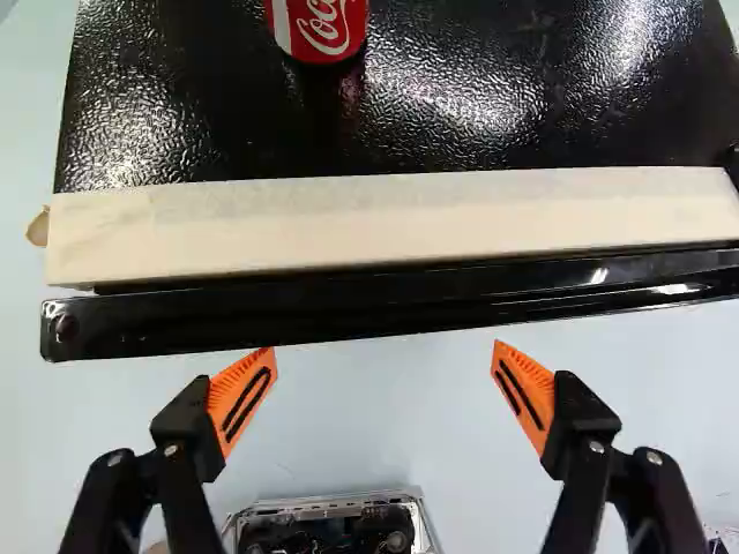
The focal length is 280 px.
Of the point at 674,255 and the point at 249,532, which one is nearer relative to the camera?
the point at 674,255

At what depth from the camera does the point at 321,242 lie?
0.528 feet

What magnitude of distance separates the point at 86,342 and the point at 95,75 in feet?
0.59

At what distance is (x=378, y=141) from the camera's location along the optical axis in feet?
0.60

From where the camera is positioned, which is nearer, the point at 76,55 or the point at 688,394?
the point at 76,55

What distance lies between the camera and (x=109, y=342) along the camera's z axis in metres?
0.16

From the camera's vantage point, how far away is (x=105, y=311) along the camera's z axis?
15.8 centimetres

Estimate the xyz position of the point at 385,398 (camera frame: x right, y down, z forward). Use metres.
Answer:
(0.015, 0.365, 0.918)

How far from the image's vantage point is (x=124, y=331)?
0.521 ft

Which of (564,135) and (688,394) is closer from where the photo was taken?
(564,135)

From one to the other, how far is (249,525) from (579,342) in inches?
47.56

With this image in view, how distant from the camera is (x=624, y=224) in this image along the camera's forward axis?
0.555 ft

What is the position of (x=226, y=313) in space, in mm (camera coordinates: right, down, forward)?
(-93, 15, 167)

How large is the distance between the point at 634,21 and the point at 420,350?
860mm

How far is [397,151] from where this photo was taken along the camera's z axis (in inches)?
7.24

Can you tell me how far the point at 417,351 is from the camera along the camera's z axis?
3.110 ft

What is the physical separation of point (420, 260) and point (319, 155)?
0.10 metres

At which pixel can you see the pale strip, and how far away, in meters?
(381,221), 0.163 meters
